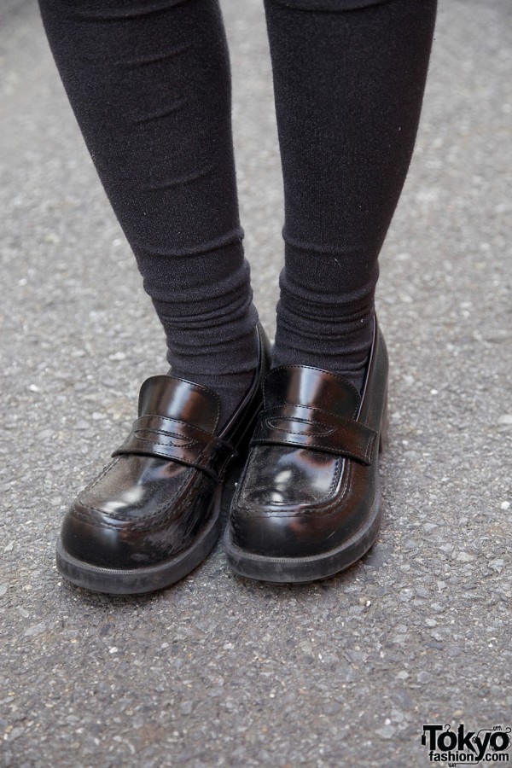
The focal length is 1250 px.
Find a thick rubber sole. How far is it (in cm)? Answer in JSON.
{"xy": [314, 561], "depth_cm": 77.1}
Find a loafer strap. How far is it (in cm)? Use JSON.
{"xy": [315, 432], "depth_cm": 79.8}
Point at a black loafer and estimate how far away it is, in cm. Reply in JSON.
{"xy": [157, 489], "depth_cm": 78.7}
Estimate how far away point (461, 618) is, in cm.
77.6
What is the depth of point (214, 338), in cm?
83.5
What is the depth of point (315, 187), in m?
0.77
